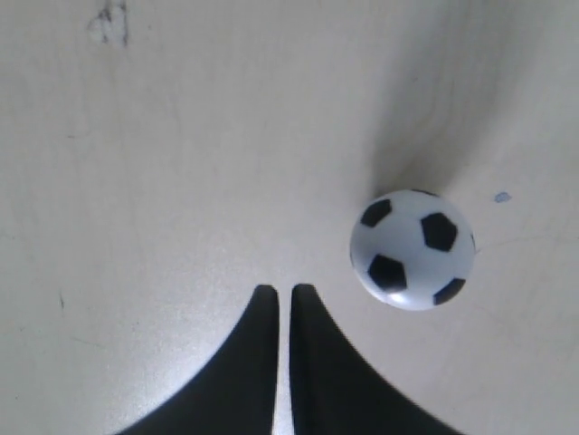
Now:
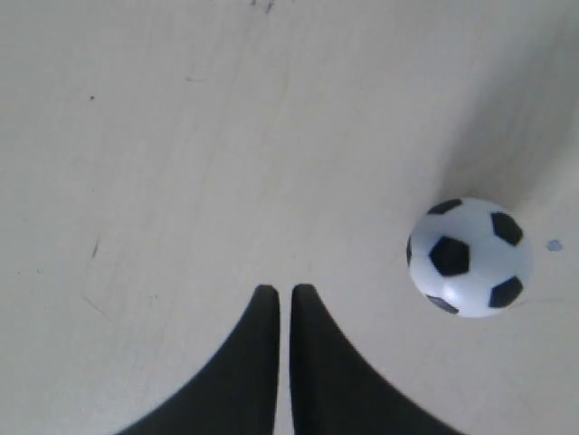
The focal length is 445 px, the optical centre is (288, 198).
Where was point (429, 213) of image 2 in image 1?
[362, 222]
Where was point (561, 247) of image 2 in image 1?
[509, 197]
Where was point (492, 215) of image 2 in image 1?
[423, 221]
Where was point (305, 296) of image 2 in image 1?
on the gripper
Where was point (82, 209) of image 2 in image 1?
[31, 274]
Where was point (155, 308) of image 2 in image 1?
[140, 331]
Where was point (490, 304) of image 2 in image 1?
[436, 304]
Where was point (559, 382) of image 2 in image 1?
[528, 303]
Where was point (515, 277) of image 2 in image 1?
[454, 279]
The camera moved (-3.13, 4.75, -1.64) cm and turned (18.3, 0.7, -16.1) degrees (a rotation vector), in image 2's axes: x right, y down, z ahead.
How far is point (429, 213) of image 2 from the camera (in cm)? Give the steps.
Same point in image 1: (362, 222)
Lens distortion: small
Without the rotation = (362, 222) rotated by (-18.3, -0.7, 16.1) degrees = (331, 391)
Shift in y = 391 - 213 = 178 px
Pixels from centre = 391 - 198 = 193 px
Depth = (focal length · move down - pixels from centre · move ahead) / shift = (445 · 4.75 - 193 · (-1.64)) / 178 = (2113.75 - (-316.52)) / 178 = 2430.27 / 178 = 13.7 cm
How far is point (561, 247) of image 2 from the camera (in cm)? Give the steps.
Same point in image 1: (509, 197)
Lens distortion: small
Without the rotation = (509, 197) rotated by (-18.3, -0.7, 16.1) degrees = (489, 409)
Shift in y = 409 - 247 = 162 px
Pixels from centre = 409 - 198 = 211 px
Depth = (focal length · move down - pixels from centre · move ahead) / shift = (445 · 4.75 - 211 · (-1.64)) / 162 = (2113.75 - (-346.04)) / 162 = 2459.79 / 162 = 15.2 cm
